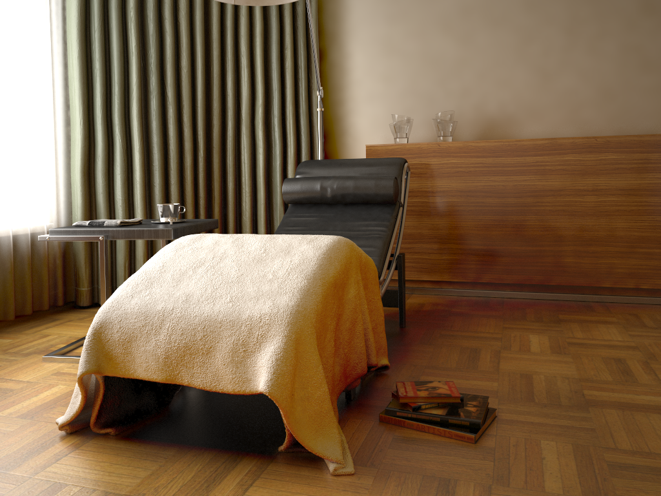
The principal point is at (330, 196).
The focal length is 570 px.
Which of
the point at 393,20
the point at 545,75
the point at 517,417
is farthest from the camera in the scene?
the point at 393,20

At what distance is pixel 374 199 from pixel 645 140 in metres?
1.51

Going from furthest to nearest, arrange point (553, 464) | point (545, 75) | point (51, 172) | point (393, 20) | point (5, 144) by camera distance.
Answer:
point (393, 20) → point (545, 75) → point (51, 172) → point (5, 144) → point (553, 464)

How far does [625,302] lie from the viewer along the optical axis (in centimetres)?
306

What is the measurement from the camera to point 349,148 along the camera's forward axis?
3.94 m

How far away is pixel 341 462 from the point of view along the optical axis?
4.42 feet

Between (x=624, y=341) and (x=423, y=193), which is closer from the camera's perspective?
(x=624, y=341)

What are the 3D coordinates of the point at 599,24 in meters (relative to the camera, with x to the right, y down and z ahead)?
(1.62, -1.04, 3.44)

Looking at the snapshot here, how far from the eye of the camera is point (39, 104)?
2.93 metres

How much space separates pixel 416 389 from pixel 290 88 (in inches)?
95.3

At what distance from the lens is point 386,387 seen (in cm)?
189

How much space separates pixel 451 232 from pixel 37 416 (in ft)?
7.54

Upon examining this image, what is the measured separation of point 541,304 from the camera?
3061mm

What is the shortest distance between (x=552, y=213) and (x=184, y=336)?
2.34 metres

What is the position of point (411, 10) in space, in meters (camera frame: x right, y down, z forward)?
(0.54, -1.23, 3.78)

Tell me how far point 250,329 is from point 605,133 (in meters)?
2.85

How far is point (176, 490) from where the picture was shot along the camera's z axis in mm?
1282

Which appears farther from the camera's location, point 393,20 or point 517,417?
point 393,20

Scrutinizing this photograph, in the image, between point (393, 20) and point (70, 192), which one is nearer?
point (70, 192)

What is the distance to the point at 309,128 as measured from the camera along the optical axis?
3.74 meters

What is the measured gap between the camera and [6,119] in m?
2.74

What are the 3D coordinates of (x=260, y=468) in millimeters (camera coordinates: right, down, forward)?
(-169, 655, 1374)

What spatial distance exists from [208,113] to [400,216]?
58.3 inches
